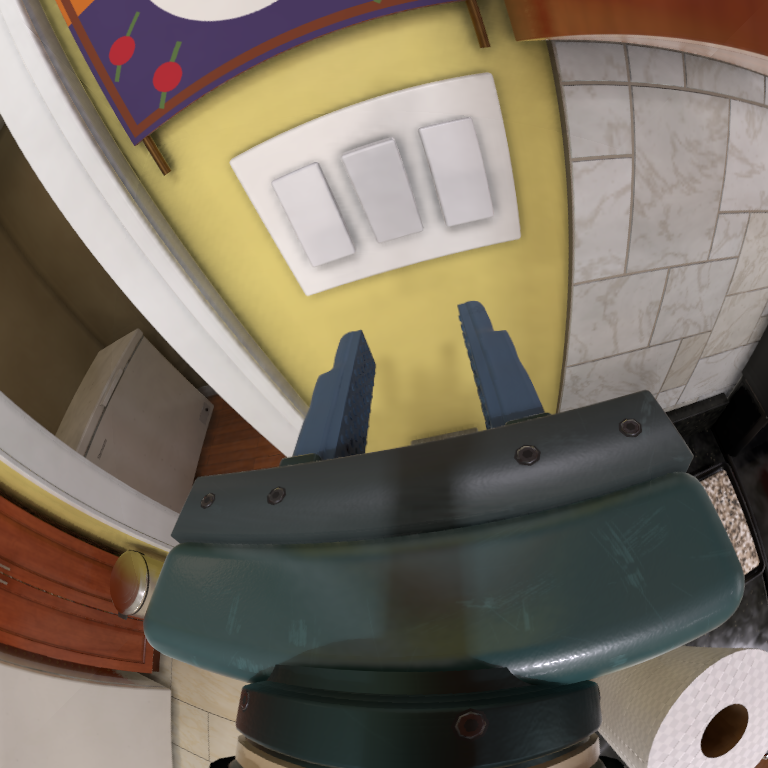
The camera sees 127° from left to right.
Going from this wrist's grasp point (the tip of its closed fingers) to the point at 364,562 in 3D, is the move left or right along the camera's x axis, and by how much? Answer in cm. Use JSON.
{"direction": "left", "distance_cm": 1.7}

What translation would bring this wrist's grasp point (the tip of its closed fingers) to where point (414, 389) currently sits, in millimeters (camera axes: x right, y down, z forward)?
(17, 27, 195)

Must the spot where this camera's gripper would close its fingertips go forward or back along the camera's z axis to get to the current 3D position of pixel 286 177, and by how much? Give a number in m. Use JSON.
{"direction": "forward", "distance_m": 0.024}

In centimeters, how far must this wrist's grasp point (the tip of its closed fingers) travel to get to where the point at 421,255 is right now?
10.0

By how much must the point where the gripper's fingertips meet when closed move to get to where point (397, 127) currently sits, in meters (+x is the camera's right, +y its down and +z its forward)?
(-0.006, -0.122, 0.006)

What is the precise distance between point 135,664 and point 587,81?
2.313 meters

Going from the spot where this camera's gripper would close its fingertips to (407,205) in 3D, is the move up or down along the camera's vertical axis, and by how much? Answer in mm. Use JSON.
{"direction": "up", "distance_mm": 87}

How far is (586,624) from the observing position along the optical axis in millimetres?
31

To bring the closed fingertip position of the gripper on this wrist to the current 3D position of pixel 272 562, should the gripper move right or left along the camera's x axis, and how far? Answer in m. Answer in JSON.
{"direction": "left", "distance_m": 0.033}

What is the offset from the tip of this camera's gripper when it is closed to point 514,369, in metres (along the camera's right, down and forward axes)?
(0.024, 0.017, -0.055)

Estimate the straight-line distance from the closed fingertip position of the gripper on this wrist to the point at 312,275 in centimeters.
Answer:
11.9

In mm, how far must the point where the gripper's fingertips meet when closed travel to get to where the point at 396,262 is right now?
100

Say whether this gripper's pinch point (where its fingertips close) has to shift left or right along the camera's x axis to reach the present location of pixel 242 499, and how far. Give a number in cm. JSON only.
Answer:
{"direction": "left", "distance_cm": 4.5}

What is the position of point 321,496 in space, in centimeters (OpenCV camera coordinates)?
(-1.2, 2.2, 6.5)

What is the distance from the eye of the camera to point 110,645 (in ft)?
3.149

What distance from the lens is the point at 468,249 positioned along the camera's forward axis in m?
0.221

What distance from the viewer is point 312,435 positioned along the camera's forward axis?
0.330 ft

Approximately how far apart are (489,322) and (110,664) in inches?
82.15

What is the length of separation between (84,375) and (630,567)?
108.08 inches

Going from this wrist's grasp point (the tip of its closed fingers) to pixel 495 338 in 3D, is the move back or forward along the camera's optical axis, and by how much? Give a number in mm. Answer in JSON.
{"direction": "back", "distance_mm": 41}
